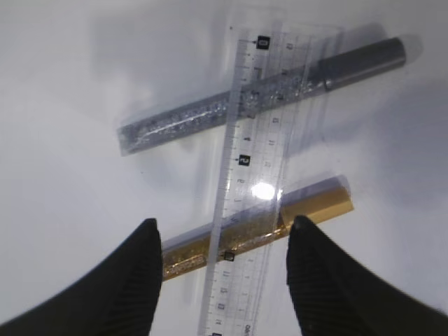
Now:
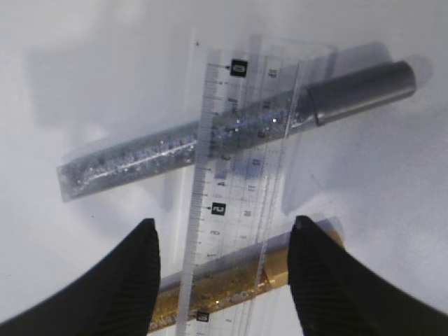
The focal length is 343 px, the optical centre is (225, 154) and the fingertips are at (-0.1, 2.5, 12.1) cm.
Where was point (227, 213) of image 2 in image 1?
[251, 164]
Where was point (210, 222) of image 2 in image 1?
[237, 171]
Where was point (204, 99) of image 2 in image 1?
[235, 68]
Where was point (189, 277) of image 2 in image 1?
[219, 220]
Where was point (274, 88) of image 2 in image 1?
[291, 58]
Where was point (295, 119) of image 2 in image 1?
[308, 85]
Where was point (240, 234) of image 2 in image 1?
[261, 182]
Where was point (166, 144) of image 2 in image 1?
[205, 107]
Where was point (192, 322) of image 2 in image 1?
[220, 261]
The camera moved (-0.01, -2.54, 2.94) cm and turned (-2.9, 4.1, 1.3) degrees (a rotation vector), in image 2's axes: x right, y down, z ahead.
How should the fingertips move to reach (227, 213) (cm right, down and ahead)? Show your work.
In image 1: (251, 164)
Lens distortion: small
Without the rotation = (251, 164) rotated by (2.9, -4.1, -1.3) degrees = (226, 146)
Parallax in y = 146 - 213 = -67 px
Pixels from centre = 146 - 154 = -8 px
Depth = (focal length * move down - pixels from centre * move ahead) / parallax = (343 * (-2.54) - (-8) * 2.94) / (-67) = (-871.22 - (-23.52)) / (-67) = -847.7 / (-67) = 12.7 cm
Right of the camera = (x - centre x) * depth / focal length = (227 - 225) * 12.7 / 343 = 0.1 cm
Down from the camera = (y - centre y) * depth / focal length = (213 - 154) * 12.7 / 343 = 2.2 cm
From the fingertips = (right, down, depth) - fingertips = (0.1, 2.2, 12.7) - (-0.1, 2.5, 12.1) = (0.2, -0.3, 0.6) cm
Between the fingers? maybe
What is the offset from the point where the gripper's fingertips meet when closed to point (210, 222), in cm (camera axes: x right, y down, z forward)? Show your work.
In image 1: (237, 171)
Lens distortion: small
Without the rotation = (237, 171) rotated by (2.9, -4.1, -1.3) degrees = (213, 154)
Parallax in y = 154 - 222 = -68 px
Pixels from centre = 154 - 154 = 0 px
Depth = (focal length * move down - pixels from centre * move ahead) / parallax = (343 * (-2.54) - 0 * 2.94) / (-68) = (-871.22 - 0) / (-68) = -871.22 / (-68) = 12.8 cm
Right of the camera = (x - centre x) * depth / focal length = (210 - 225) * 12.8 / 343 = -0.6 cm
Down from the camera = (y - centre y) * depth / focal length = (222 - 154) * 12.8 / 343 = 2.5 cm
From the fingertips = (right, down, depth) - fingertips = (-0.6, 2.5, 12.8) - (-0.1, 2.5, 12.1) = (-0.5, 0.0, 0.7) cm
Between the fingers? maybe
